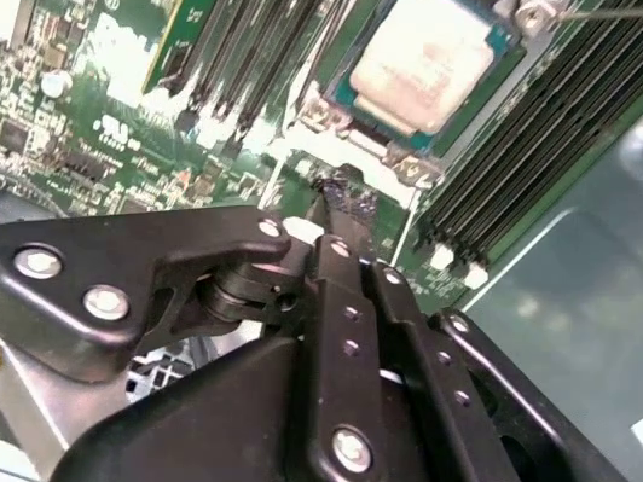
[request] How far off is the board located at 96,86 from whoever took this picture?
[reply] About 19.1 cm.
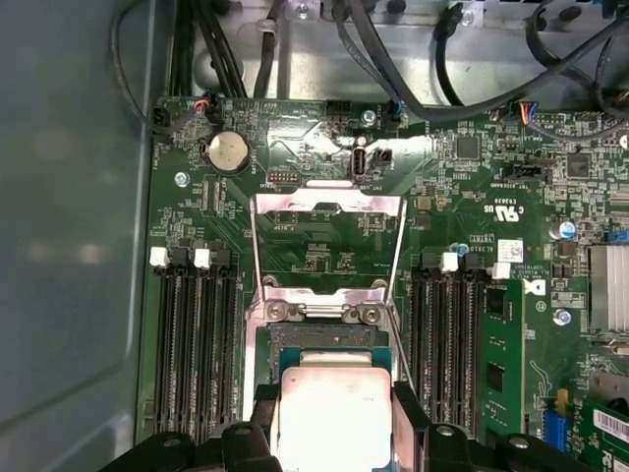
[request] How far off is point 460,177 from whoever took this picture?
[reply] About 20.0 cm.
